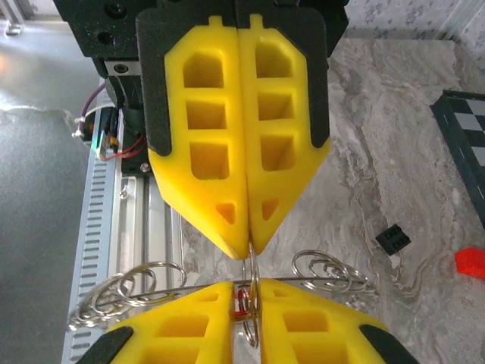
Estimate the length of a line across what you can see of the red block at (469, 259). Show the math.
Real size ≈ 3.9 cm
Edges: (469, 247), (469, 275)
Size in pixels = 275 − 247 = 28 px
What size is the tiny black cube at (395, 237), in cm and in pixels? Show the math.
Real size ≈ 3.6 cm
Edges: (382, 247), (403, 232)
Size in pixels = √((403 − 382)² + (247 − 232)²) = 26 px
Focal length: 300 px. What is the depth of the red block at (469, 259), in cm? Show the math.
Depth = focal length × real size / size in pixels = 300 × 3.9 / 28 = 41.8 cm
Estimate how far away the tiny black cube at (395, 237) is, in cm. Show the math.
Depth = focal length × real size / size in pixels = 300 × 3.6 / 26 = 41.5 cm
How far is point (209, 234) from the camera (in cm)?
8.8
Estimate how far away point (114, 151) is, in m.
0.446
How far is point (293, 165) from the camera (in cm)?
8.5
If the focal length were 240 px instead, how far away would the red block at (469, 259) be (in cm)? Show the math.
Depth = focal length × real size / size in pixels = 240 × 3.9 / 28 = 33.4 cm
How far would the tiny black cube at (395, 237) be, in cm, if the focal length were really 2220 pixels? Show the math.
Depth = focal length × real size / size in pixels = 2220 × 3.6 / 26 = 307.4 cm
